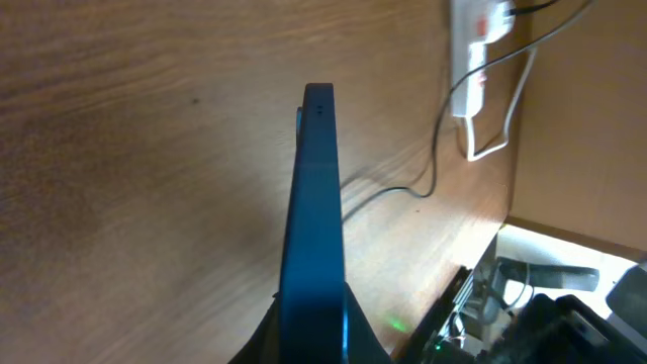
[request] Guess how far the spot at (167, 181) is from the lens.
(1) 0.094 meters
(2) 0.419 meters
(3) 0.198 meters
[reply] (3)
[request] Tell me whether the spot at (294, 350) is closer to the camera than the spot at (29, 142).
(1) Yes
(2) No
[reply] (1)
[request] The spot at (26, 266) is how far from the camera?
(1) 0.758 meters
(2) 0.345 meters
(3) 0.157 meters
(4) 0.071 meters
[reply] (3)
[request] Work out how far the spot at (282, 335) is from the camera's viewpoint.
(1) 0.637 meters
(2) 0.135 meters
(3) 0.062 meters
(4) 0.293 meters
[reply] (3)
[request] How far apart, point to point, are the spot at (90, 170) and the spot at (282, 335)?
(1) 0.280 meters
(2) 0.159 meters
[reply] (2)
